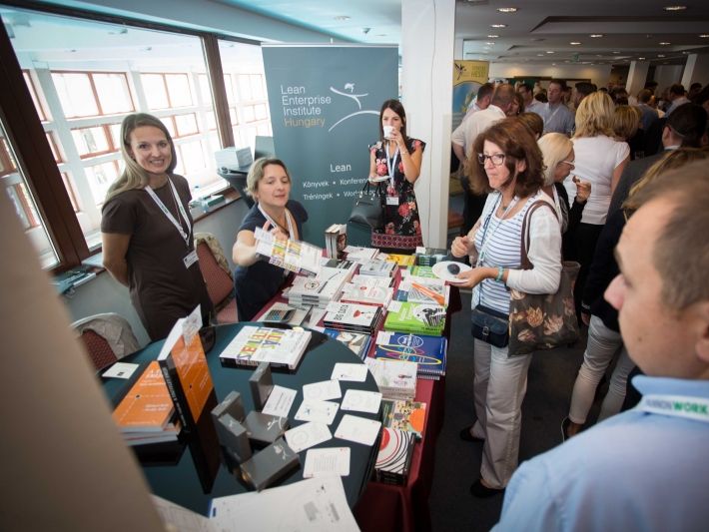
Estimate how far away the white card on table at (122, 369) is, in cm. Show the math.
Edges: (101, 376), (139, 364)
Actual size ≈ 15.0 cm
Apparent size = sqrt((139 - 101)^2 + (376 - 364)^2) = 40 px
Focal length ≈ 370 px
Depth = focal length * actual size / apparent size = 370 * 15.0 / 40 = 138.8 cm
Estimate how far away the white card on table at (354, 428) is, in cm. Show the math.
Edges: (338, 425), (378, 435)
Actual size ≈ 13.2 cm
Apparent size = sqrt((378 - 338)^2 + (435 - 425)^2) = 41 px
Depth = focal length * actual size / apparent size = 370 * 13.2 / 41 = 119.1 cm
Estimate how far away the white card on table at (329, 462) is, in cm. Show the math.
Edges: (304, 463), (350, 461)
Actual size ≈ 13.5 cm
Apparent size = sqrt((350 - 304)^2 + (463 - 461)^2) = 46 px
Depth = focal length * actual size / apparent size = 370 * 13.5 / 46 = 108.6 cm
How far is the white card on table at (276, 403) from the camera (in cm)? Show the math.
Edges: (284, 387), (273, 415)
Actual size ≈ 10.5 cm
Apparent size = sqrt((284 - 273)^2 + (415 - 387)^2) = 30 px
Depth = focal length * actual size / apparent size = 370 * 10.5 / 30 = 129.5 cm
